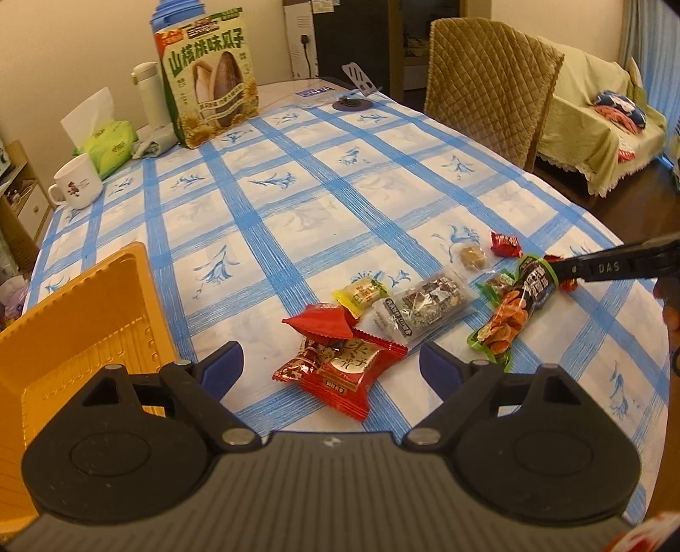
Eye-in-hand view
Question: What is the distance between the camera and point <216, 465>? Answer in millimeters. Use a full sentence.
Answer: Along the camera's viewing axis, point <216, 465> is 50 mm out.

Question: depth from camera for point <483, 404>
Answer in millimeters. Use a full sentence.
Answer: The distance from the camera to point <483, 404> is 70 mm.

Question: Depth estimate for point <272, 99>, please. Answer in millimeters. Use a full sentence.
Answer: The estimated depth of point <272, 99> from the camera is 679 mm.

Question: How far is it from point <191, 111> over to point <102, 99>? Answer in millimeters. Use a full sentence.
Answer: The real-world distance between point <191, 111> and point <102, 99> is approximately 242 mm.

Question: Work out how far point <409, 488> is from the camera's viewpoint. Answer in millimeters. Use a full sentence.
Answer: Seen from the camera, point <409, 488> lies at a depth of 45 mm.

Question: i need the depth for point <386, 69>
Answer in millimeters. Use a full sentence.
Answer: The distance between the camera and point <386, 69> comes out to 1002 mm.

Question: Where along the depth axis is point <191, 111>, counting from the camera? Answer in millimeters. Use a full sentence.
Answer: The z-distance from the camera to point <191, 111> is 484 mm.

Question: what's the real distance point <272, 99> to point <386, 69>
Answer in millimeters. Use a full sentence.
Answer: Point <272, 99> and point <386, 69> are 579 mm apart.

